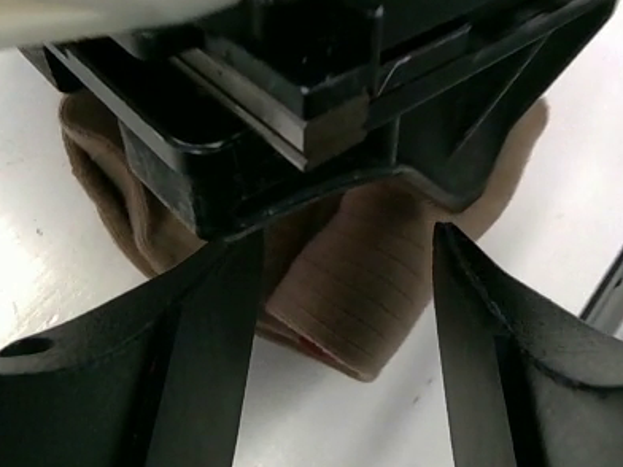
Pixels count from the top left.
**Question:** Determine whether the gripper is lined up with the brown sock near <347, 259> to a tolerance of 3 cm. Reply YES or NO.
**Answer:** YES

